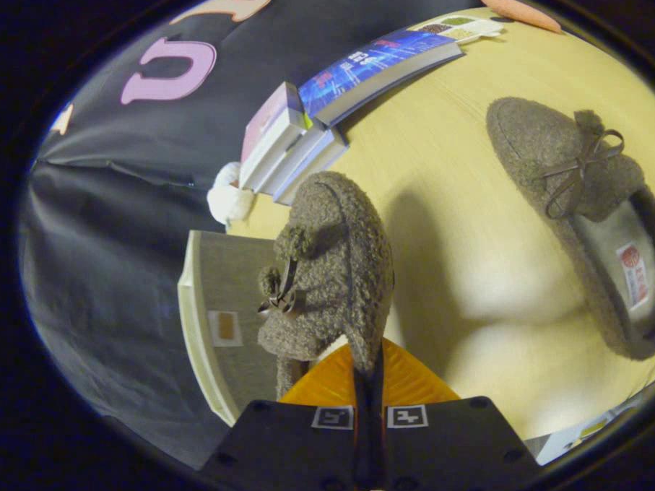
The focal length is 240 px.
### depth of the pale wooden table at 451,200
Depth: 7.8 inches.

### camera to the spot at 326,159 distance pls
That's 13.5 inches.

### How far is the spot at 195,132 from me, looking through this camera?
25.5 inches or so.

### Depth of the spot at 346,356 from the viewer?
Close to 4.6 inches.

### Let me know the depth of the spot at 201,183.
Roughly 35.6 inches from the viewpoint.

